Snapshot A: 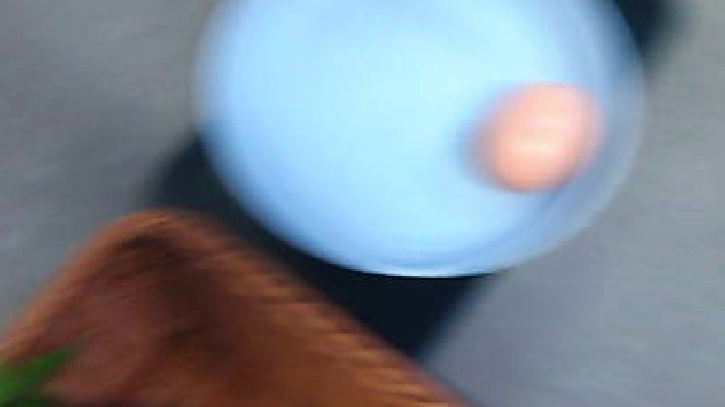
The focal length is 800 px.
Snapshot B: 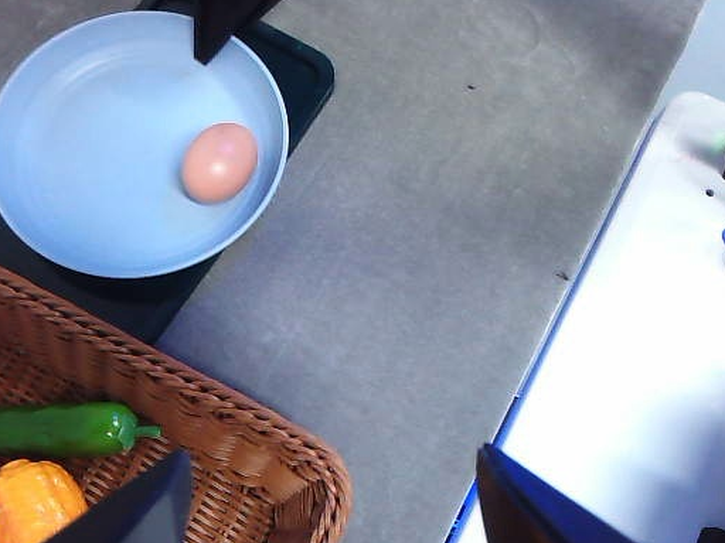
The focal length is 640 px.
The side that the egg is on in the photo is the left.
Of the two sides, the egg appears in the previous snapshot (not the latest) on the right.
